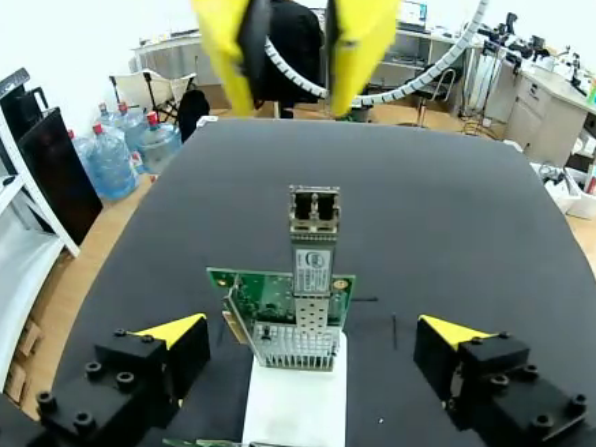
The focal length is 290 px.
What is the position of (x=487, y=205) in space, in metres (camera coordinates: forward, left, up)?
(0.360, -0.281, 0.026)

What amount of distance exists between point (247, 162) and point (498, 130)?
2.377 meters

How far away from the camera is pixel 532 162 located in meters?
1.385

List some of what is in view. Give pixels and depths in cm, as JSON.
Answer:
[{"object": "module", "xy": [314, 224], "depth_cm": 10.8}, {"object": "stand", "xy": [291, 405], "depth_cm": 19.6}]

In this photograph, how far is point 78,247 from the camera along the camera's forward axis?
1296 millimetres

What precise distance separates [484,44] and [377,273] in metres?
2.362

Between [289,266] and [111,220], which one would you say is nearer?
[289,266]

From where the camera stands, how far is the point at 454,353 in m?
0.073

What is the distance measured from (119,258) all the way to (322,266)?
0.309 m

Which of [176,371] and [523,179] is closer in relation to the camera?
[176,371]

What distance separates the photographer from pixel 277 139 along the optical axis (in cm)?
48.8

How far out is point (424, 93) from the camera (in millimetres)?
1634

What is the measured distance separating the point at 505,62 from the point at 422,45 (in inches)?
33.36

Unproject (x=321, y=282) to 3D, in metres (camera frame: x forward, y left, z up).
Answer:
(0.126, -0.010, -0.027)

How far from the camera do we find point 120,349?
6.4 centimetres

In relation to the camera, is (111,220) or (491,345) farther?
(111,220)

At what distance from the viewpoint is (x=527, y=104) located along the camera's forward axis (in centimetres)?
129.5

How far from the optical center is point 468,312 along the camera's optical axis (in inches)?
9.87
